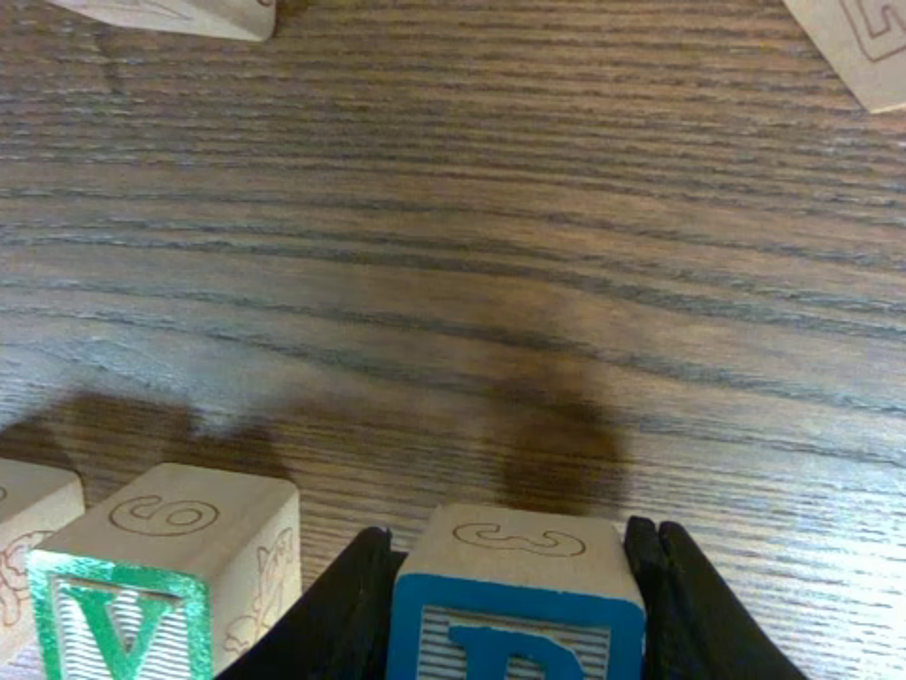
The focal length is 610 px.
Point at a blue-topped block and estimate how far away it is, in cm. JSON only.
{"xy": [516, 597], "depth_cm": 7.1}
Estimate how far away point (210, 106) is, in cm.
10.3
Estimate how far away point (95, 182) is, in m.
0.11
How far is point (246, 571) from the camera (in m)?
0.10
